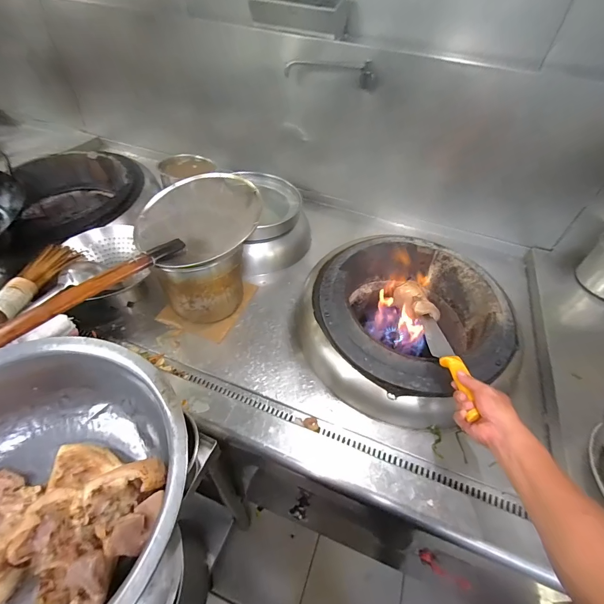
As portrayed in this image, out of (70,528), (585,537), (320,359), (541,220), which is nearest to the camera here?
(585,537)

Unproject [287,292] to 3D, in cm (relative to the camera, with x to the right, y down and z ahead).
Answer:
(-4.3, -3.0, 100.1)

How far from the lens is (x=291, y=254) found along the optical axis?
111.0 centimetres

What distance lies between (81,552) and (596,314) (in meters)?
1.261

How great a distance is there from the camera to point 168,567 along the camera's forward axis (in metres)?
0.650

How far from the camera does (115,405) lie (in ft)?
1.737

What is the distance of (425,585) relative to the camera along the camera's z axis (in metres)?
1.065

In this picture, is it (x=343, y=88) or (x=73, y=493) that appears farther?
(x=343, y=88)

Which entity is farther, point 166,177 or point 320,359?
point 166,177

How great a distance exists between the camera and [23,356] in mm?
470

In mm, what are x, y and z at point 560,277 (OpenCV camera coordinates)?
(863, -82, 1116)

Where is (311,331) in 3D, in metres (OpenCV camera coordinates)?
(0.023, 0.072, 0.811)

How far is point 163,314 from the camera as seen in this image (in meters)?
0.870

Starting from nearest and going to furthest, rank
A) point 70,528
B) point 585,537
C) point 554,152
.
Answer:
1. point 585,537
2. point 70,528
3. point 554,152

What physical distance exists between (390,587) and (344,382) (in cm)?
82.1

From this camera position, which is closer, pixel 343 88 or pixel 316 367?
pixel 316 367

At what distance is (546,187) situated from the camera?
3.420 feet

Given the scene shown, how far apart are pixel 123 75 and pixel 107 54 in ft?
0.235

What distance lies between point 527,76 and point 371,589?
1614 mm

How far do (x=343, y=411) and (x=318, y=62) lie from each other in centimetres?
98.2

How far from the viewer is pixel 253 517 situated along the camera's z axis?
3.998 ft

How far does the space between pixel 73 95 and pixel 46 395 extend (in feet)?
4.320

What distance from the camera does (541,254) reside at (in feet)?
3.619
